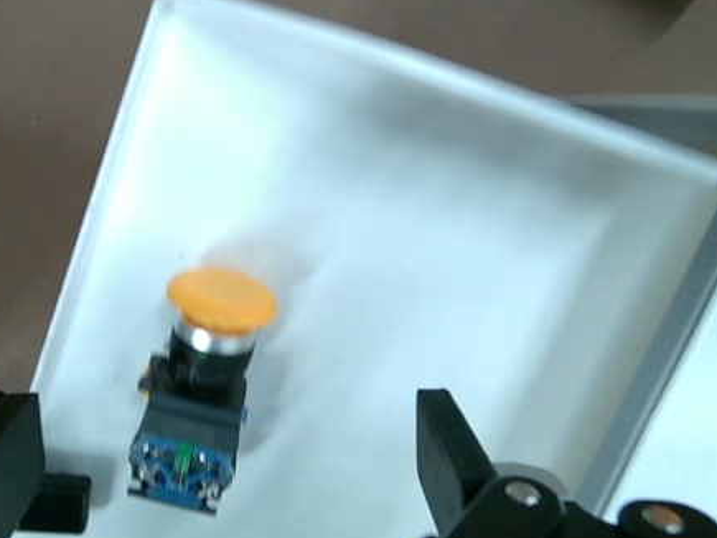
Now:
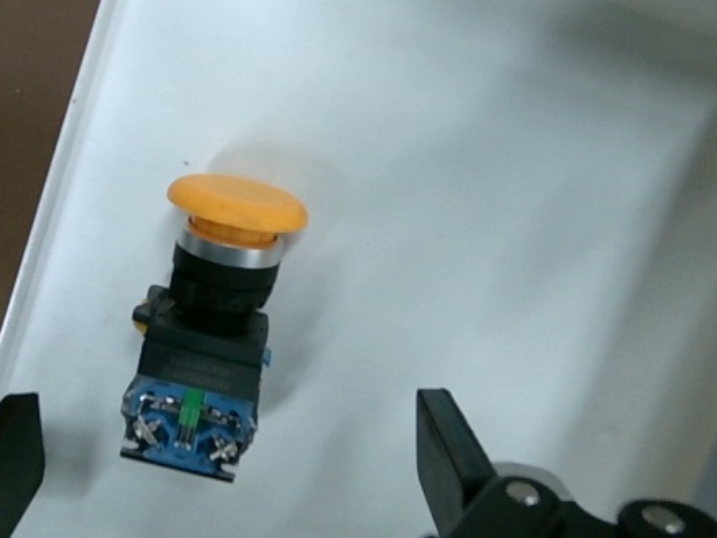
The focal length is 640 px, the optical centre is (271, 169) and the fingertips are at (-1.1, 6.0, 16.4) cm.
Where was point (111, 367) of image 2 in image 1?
[119, 417]
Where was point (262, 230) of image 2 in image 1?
[239, 325]
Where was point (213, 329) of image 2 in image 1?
[201, 396]
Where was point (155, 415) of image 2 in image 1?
[155, 462]
